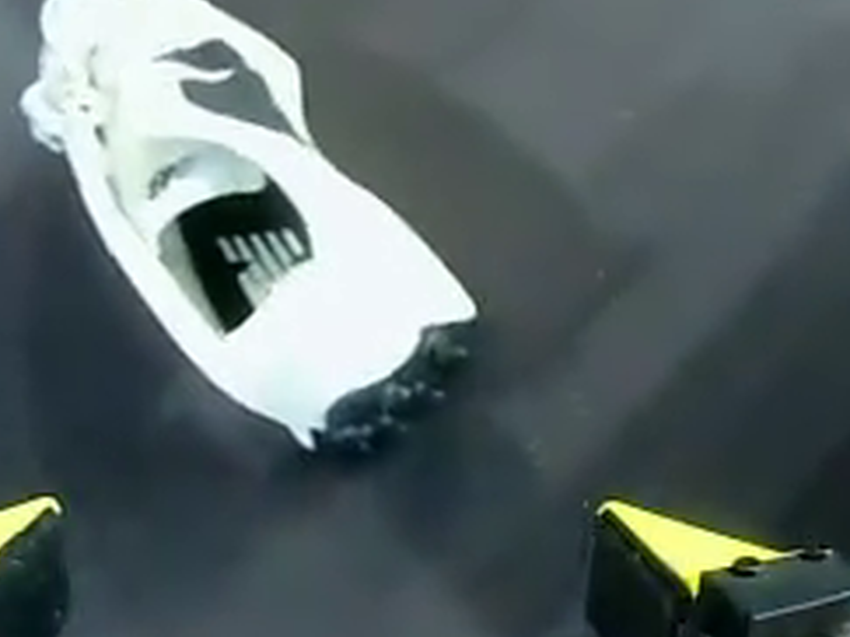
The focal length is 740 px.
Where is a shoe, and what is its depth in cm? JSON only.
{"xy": [299, 295], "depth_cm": 21.5}
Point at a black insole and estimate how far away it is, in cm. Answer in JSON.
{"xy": [246, 243], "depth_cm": 30.0}
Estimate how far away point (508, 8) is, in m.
0.336
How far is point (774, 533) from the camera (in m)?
0.234
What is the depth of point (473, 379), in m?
0.299
